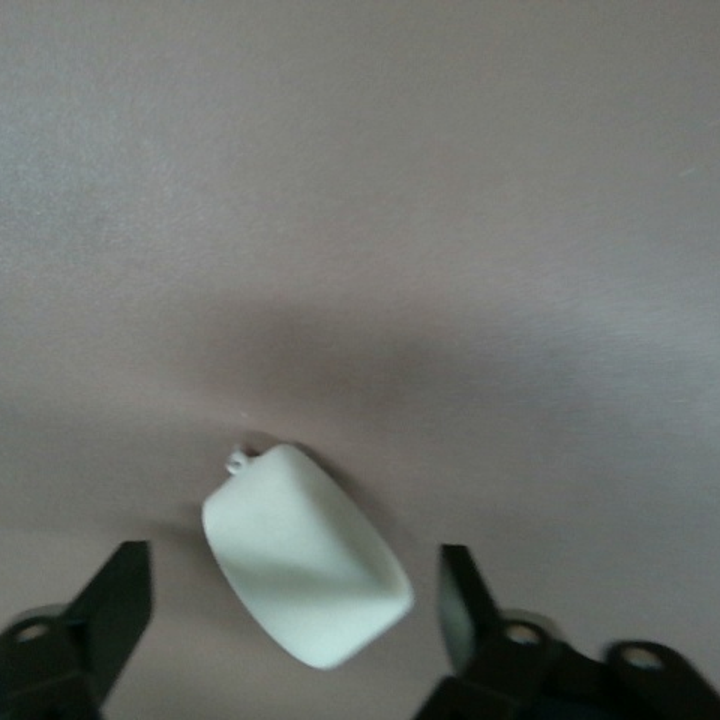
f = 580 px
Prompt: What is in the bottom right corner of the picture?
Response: A black gripper finger

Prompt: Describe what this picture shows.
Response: A pale, rounded object with a small loop at one end lies on a plain greyish surface, with two dark gripper fingers at the bottom of the view.

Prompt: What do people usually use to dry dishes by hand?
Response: A tea towel

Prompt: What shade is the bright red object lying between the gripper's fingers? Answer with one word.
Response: White

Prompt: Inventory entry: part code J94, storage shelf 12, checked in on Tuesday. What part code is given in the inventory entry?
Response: The part code is J94.

Prompt: wrist view, fingers at the point located at [308, 557], up or down?
Response: up

